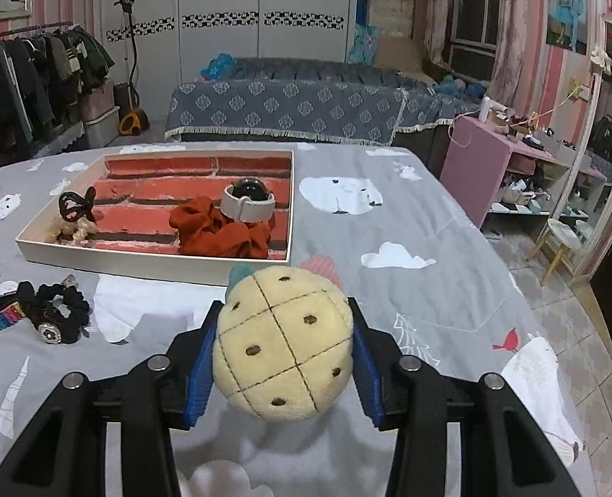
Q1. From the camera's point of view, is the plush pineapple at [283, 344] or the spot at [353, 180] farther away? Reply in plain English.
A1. Given the spot at [353, 180] and the plush pineapple at [283, 344], the farther one from the lens is the spot at [353, 180].

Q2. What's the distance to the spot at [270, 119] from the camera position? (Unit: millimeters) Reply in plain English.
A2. The spot at [270, 119] lies at roughly 1442 millimeters from the camera.

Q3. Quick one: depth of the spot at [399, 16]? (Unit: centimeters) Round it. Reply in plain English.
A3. In camera coordinates, the spot at [399, 16] has a depth of 264 centimeters.

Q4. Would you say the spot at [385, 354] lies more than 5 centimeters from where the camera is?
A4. yes

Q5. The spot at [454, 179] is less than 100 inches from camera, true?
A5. yes

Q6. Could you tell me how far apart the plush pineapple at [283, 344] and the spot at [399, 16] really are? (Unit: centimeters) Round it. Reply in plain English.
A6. The vector from the plush pineapple at [283, 344] to the spot at [399, 16] has a length of 399 centimeters.

